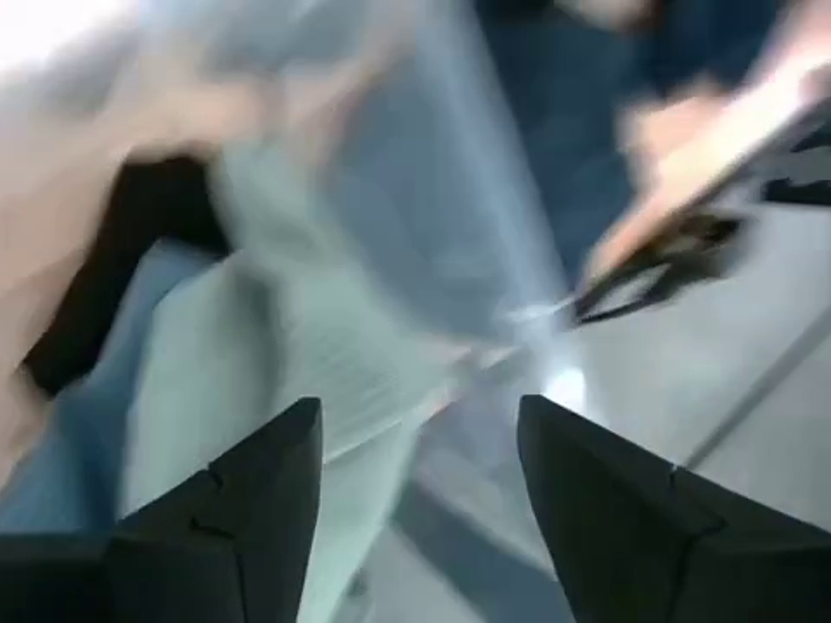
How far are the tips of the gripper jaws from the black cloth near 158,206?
My estimate: 6.7 in.

